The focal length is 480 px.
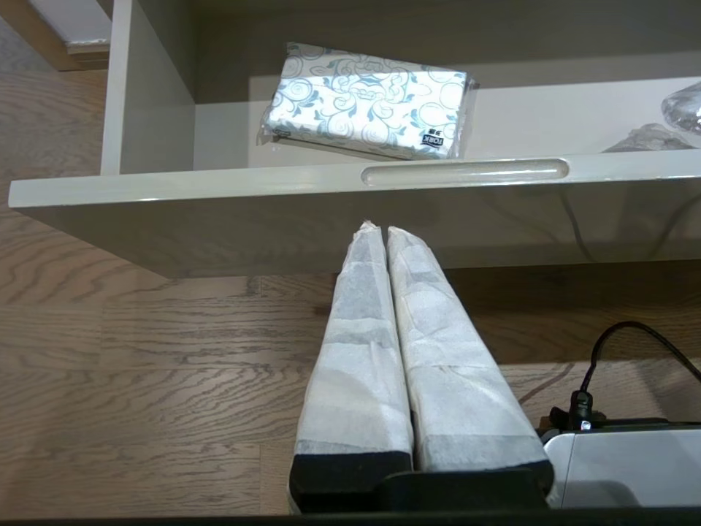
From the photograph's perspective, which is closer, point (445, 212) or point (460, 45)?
point (445, 212)

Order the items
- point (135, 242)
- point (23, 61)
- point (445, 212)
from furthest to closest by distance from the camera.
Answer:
point (23, 61)
point (135, 242)
point (445, 212)

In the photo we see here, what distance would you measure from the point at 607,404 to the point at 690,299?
0.821 feet

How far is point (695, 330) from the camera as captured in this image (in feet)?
2.79

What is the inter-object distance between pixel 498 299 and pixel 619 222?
20.98 inches

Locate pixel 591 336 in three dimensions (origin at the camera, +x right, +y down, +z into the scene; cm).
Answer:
(43.2, 13.3, 85.5)

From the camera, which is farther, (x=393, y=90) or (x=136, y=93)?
(x=393, y=90)

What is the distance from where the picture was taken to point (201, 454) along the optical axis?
2.697 ft

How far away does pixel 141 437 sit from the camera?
83.1 cm

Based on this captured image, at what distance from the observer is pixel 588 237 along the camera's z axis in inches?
15.44

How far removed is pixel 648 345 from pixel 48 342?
110.4cm

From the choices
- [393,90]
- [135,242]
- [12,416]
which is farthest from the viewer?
[12,416]

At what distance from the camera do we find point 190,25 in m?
0.53

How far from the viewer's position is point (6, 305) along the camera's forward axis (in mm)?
895

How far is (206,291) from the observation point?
2.916 ft

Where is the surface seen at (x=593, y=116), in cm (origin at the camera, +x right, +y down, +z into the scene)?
(26.4, -16.0, 52.2)

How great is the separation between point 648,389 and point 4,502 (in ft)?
3.78

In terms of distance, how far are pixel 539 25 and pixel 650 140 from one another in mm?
183

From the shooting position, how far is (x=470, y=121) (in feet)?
1.72

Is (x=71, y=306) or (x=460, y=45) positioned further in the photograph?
(x=71, y=306)

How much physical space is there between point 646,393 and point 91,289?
3.395 ft

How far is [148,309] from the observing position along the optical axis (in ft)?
2.91

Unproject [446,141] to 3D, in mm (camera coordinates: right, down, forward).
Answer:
(96, -122, 481)
